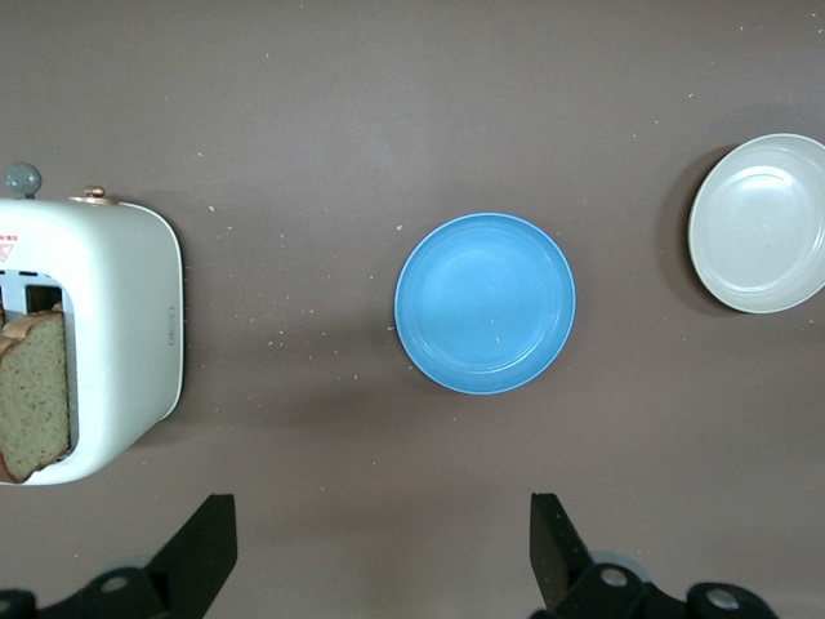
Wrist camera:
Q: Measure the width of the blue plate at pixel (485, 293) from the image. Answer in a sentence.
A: The blue plate at pixel (485, 293) has a width of 0.198 m.
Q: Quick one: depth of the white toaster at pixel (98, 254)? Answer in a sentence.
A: The white toaster at pixel (98, 254) is at a depth of 0.370 m.
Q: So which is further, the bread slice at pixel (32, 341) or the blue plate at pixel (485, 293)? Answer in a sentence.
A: Looking at the bread slice at pixel (32, 341) and the blue plate at pixel (485, 293), the one further back is the blue plate.
